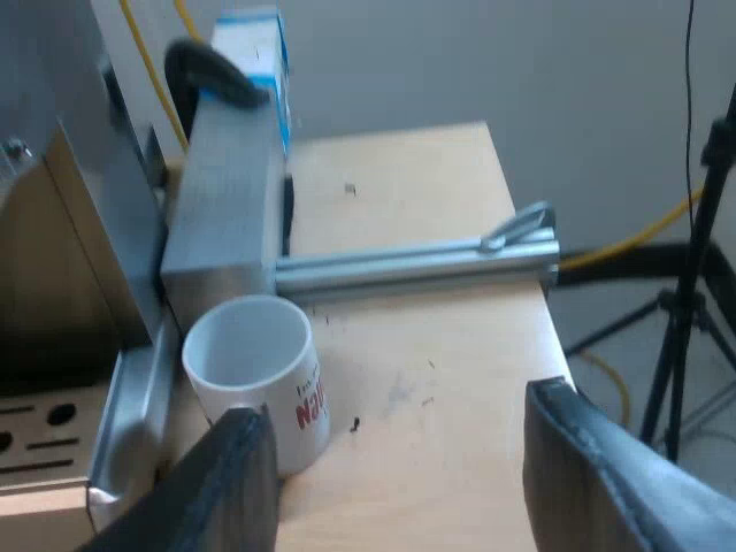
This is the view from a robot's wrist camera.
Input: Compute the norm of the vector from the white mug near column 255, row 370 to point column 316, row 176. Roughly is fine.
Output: Roughly 0.30 meters in a straight line.
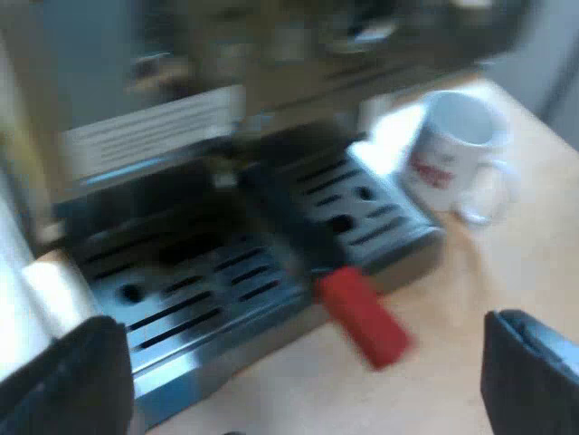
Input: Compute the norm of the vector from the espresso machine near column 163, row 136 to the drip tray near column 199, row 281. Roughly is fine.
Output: Roughly 0.20 meters in a straight line.
